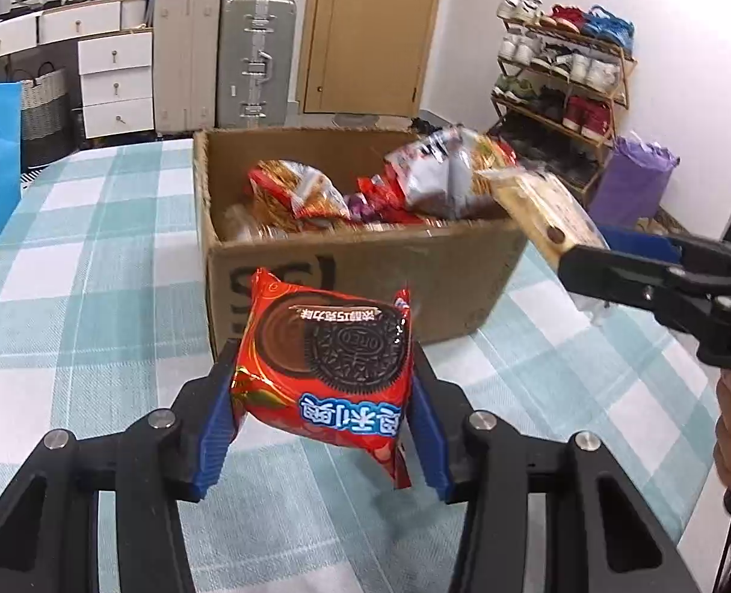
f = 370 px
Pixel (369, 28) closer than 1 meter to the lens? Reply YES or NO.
NO
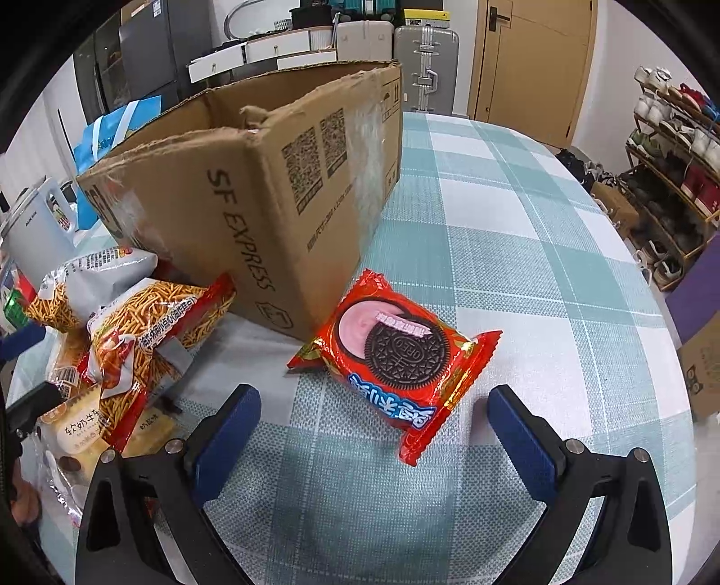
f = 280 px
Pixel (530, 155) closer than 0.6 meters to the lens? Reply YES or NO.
YES
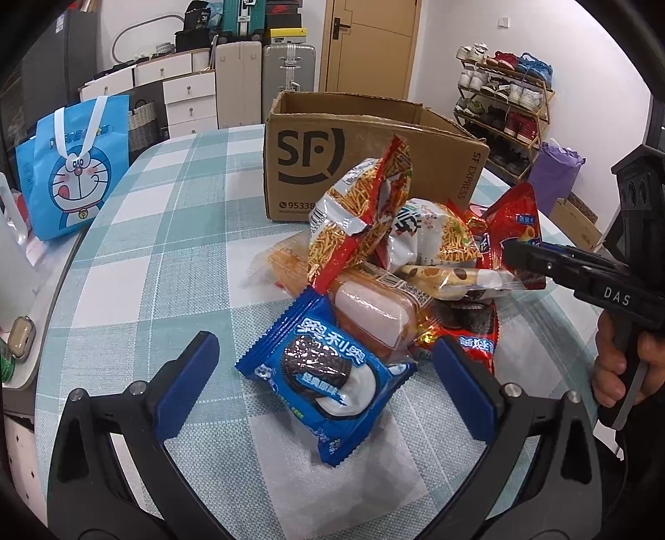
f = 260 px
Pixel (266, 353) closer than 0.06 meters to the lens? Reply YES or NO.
NO
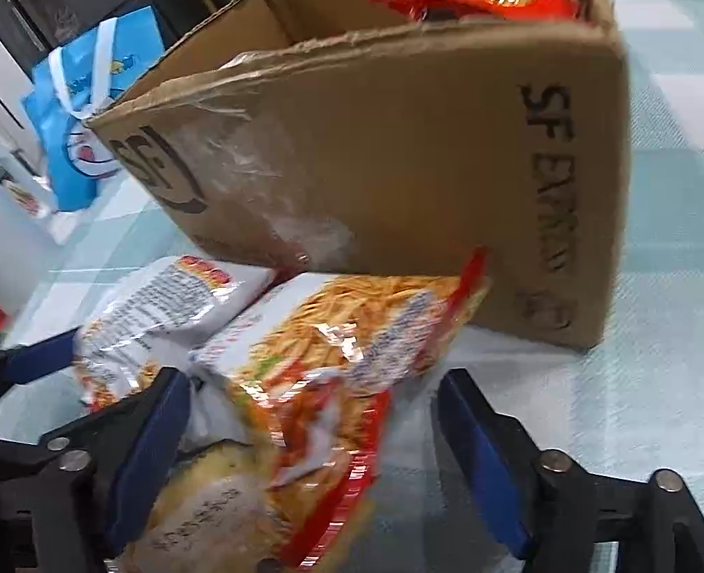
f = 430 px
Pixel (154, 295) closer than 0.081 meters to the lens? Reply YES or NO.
NO
